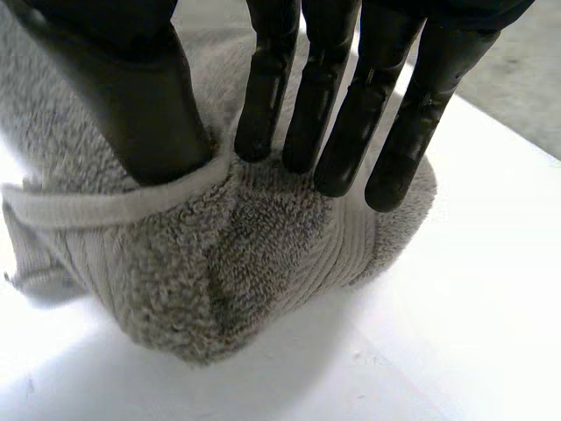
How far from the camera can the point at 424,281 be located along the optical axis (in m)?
0.20

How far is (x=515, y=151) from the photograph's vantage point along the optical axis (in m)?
0.48

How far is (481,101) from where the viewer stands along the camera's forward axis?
1.831 feet

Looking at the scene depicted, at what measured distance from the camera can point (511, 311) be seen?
0.21 m

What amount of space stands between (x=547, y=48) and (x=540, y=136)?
12.4 centimetres

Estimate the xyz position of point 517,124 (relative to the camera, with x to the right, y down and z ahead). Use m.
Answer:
(0.377, -0.131, 0.537)

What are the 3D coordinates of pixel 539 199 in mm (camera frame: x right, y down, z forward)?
(303, -9, 396)

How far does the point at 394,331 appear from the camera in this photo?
17.3cm

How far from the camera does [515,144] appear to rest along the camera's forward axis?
0.49 m

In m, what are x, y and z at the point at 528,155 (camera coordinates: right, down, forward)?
(0.352, -0.073, 0.481)

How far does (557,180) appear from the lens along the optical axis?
45.8 cm

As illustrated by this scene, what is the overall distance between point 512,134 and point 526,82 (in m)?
0.08

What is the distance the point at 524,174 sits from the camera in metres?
0.44

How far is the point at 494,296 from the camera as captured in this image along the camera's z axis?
0.708 feet
